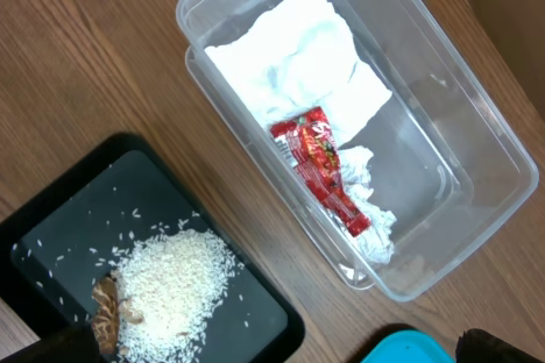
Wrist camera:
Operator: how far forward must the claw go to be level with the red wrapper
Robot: 30.2 cm
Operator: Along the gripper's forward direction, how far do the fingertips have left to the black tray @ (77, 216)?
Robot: 26.4 cm
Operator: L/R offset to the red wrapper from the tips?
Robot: right by 2.2 cm
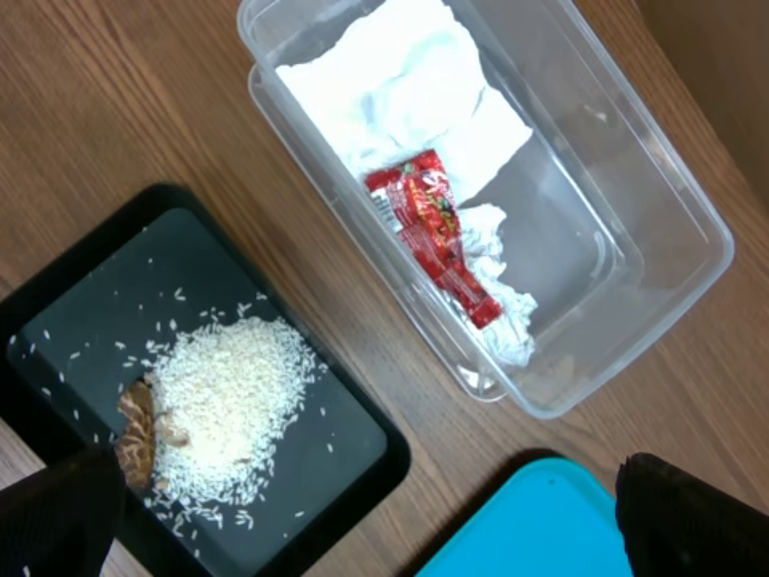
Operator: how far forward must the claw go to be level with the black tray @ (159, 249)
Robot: 28.7 cm
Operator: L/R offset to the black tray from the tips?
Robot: left by 15.9 cm
